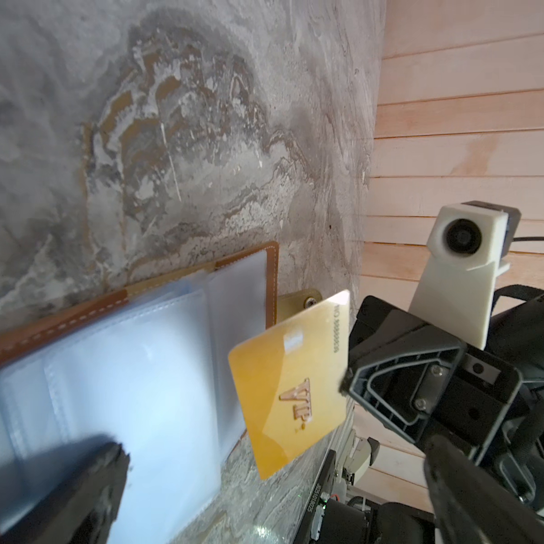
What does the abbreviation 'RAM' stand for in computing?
Random access memory
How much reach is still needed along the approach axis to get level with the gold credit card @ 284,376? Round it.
3 cm
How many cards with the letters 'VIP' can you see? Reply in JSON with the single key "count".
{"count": 1}
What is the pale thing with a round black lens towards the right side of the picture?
It looks like a camera mounted on another robot arm or gripper.
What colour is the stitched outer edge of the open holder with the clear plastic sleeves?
The stitched outer edge is brown.
